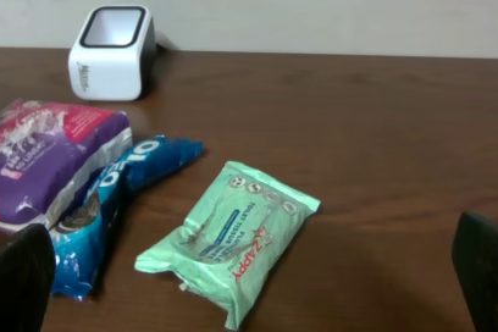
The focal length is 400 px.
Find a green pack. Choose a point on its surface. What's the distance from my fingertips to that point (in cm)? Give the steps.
Where the fingertips would meet: at (244, 256), depth ≈ 9.5 cm
Green pack: at (220, 252), depth ≈ 25.7 cm
Forward = object depth - fingertip depth = 25.7 - 9.5 = 16.2 cm
Right of the fingertips ≈ -1.6 cm
Down from the fingertips ≈ 5.7 cm
Straight-line distance = sqrt(forward^2 + right^2 + down^2) = sqrt(16.2^2 + (-1.6)^2 + 5.7^2) = 17.2 cm
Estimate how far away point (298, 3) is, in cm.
57.1
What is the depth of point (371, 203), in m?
0.337
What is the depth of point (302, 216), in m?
0.306
